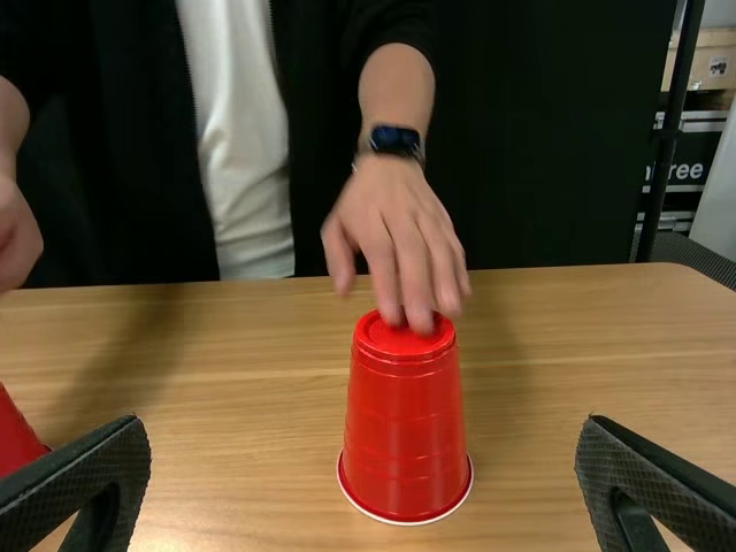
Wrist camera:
The surface at (683, 167) has a depth from the camera of 82.5 in.
Comparing the surface at (491, 271) with the surface at (460, 484), the object at greater depth is the surface at (491, 271).
When the surface at (689, 454) and the surface at (381, 17) are compared by camera distance, the farther is the surface at (381, 17).
The depth of the surface at (386, 470) is 10.8 in.
Relative to the camera, the surface at (700, 161) sits at a depth of 81.7 in.
